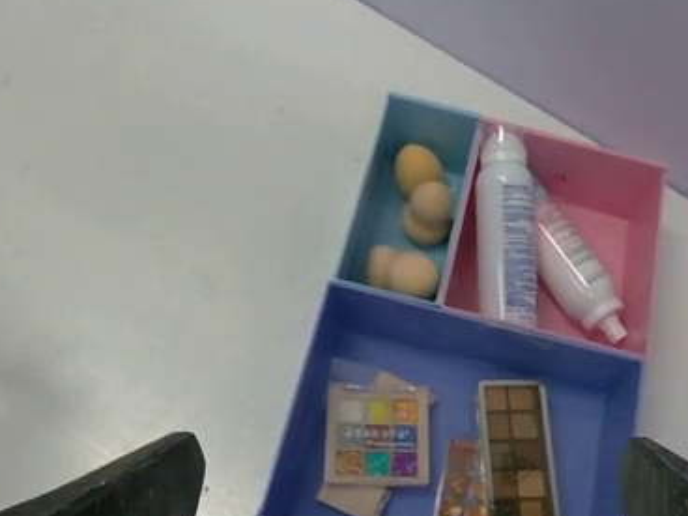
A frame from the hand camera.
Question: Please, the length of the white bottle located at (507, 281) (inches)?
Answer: 5.7in

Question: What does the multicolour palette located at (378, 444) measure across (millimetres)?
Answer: 69mm

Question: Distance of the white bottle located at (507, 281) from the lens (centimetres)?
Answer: 52.8cm

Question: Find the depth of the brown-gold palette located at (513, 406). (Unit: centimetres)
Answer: 53.0cm

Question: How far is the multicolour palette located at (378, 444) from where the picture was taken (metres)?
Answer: 0.513m

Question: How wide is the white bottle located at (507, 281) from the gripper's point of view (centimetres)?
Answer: 4.1cm

